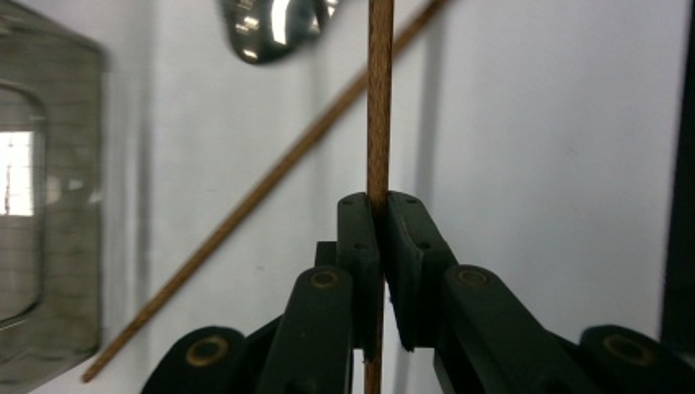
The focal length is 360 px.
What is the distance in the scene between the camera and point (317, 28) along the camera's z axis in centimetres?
15.1

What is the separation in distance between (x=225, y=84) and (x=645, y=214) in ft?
0.588

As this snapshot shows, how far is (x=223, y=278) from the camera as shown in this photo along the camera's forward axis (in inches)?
6.38

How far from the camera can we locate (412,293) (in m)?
0.072

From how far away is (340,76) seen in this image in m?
0.151

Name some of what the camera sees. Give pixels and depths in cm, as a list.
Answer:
- loose chopstick (248, 204): 15.8 cm

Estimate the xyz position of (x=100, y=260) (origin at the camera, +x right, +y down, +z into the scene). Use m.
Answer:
(-0.115, 0.029, 0.164)

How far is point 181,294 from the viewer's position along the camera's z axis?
0.166 metres

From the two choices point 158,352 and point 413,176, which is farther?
point 158,352

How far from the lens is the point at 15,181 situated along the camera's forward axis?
0.127 meters

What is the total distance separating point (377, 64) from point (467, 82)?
0.072 m

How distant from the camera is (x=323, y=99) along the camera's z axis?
152mm

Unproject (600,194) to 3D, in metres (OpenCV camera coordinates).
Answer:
(0.098, -0.001, 0.137)

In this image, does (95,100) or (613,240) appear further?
(95,100)

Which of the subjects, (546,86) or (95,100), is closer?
(546,86)

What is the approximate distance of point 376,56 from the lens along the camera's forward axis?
0.280 feet

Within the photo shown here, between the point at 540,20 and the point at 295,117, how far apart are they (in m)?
0.105
